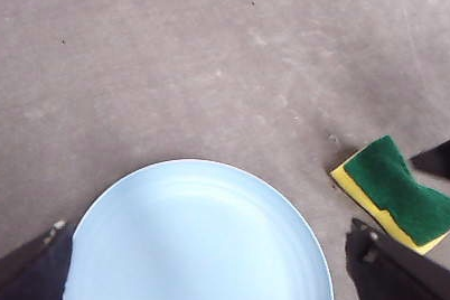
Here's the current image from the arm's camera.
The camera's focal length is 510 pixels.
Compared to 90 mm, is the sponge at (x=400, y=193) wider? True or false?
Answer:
false
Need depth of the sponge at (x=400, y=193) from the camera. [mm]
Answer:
458 mm
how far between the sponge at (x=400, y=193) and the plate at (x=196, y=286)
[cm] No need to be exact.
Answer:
20 cm
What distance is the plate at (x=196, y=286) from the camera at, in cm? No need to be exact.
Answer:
39 cm
